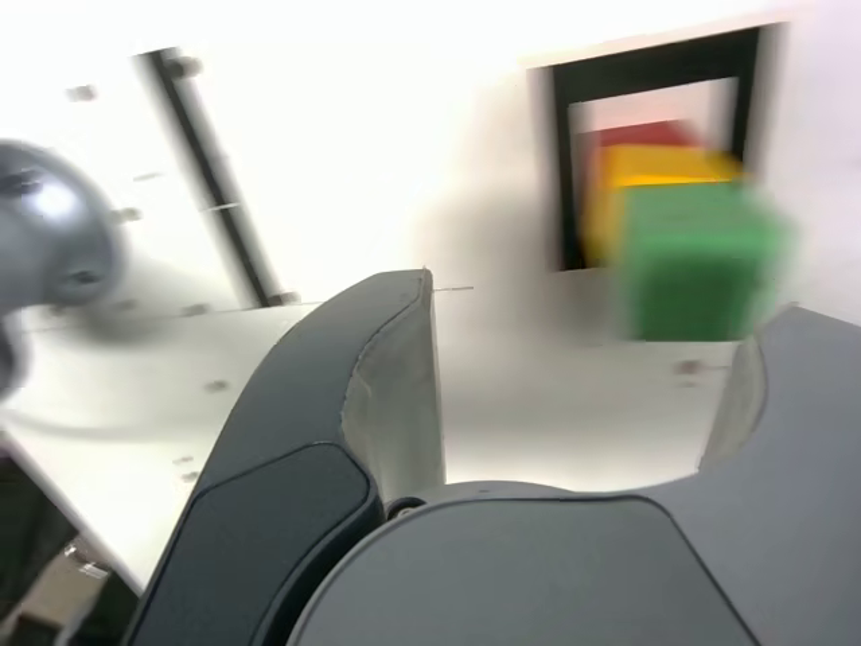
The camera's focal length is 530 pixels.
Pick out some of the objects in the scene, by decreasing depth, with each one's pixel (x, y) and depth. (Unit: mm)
black strip: [183, 109], 269 mm
black square frame: [731, 54], 225 mm

